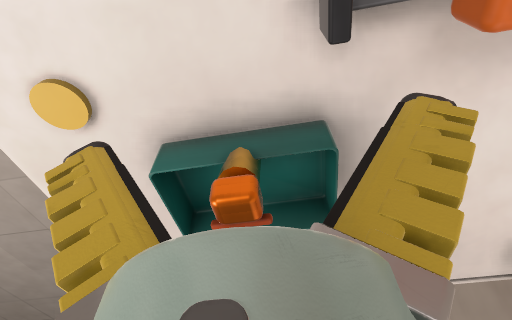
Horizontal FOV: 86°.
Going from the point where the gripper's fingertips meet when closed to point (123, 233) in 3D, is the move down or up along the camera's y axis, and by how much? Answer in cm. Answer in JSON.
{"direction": "down", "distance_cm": 2.4}

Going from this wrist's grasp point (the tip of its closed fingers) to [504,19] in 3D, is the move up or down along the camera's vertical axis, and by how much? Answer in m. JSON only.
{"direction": "up", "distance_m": 0.067}

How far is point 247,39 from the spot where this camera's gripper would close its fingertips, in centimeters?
14.7

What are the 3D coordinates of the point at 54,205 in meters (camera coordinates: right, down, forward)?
(-0.062, 0.014, 0.085)

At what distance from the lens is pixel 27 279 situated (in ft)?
7.287

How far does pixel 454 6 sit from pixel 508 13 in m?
0.033

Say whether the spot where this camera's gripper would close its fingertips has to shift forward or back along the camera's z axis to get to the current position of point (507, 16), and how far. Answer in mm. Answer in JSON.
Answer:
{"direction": "forward", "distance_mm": 23}

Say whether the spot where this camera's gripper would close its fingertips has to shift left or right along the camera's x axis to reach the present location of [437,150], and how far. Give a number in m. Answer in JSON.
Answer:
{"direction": "right", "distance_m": 0.051}

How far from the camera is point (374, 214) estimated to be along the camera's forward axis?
65mm

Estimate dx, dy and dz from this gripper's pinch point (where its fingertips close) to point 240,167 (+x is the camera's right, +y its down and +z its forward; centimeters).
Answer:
(-1.1, 1.1, 10.3)

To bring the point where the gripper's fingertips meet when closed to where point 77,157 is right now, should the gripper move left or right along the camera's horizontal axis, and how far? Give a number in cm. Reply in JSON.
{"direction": "left", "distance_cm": 6.5}

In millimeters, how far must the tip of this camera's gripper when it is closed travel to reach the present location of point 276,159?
196

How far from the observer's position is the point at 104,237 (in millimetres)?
72

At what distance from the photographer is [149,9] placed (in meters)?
0.214

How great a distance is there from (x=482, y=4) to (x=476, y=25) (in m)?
0.011

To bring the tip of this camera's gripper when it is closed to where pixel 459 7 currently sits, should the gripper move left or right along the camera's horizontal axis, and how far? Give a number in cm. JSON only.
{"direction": "right", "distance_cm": 12.1}

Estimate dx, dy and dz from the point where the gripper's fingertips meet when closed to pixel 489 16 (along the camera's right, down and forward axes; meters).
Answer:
(0.123, -0.070, 0.026)

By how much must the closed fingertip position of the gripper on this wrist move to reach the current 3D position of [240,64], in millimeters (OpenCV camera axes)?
(-12, -79, 126)

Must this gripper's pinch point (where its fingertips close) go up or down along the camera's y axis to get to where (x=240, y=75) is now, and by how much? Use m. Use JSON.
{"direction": "up", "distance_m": 0.071}
